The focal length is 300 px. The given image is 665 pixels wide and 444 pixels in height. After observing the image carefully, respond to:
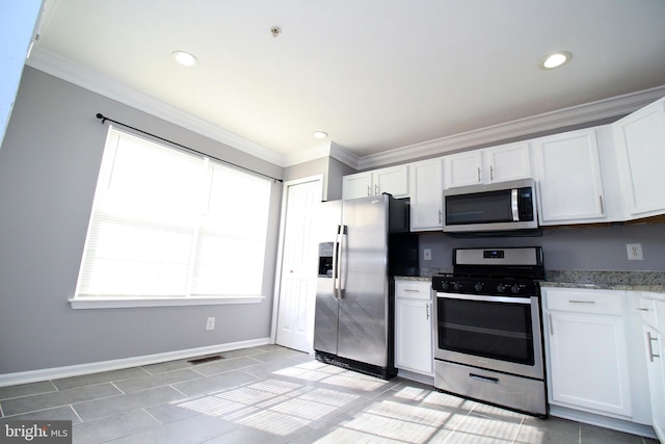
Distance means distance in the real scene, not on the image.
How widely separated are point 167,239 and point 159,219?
214 mm

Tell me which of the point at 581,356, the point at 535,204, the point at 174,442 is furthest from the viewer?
the point at 535,204

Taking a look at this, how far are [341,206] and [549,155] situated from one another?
6.44 feet

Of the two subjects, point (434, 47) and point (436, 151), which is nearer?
point (434, 47)

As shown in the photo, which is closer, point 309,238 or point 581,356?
point 581,356

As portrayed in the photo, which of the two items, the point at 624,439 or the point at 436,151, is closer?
the point at 624,439

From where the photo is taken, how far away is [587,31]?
6.38ft

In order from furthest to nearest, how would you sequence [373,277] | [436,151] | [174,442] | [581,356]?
[436,151], [373,277], [581,356], [174,442]

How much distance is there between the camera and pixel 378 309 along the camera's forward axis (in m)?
2.90

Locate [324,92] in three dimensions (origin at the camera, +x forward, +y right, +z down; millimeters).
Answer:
(2715, -70, -1162)

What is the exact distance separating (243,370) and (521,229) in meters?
2.73

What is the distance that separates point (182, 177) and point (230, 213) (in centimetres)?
66

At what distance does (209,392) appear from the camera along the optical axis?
2.27 m

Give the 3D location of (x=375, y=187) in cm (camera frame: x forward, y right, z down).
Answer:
(361, 51, -41)

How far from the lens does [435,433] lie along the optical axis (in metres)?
1.83

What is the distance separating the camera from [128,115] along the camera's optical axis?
2.87 metres

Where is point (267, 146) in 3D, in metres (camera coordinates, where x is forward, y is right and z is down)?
(3.92, -0.84, -0.98)

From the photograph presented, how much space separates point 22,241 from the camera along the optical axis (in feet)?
7.41

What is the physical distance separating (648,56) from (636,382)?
7.25 ft

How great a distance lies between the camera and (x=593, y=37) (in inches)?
78.4

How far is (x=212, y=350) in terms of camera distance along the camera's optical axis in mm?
3293

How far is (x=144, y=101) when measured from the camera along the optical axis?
2939 mm

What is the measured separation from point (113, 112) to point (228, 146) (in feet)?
3.77
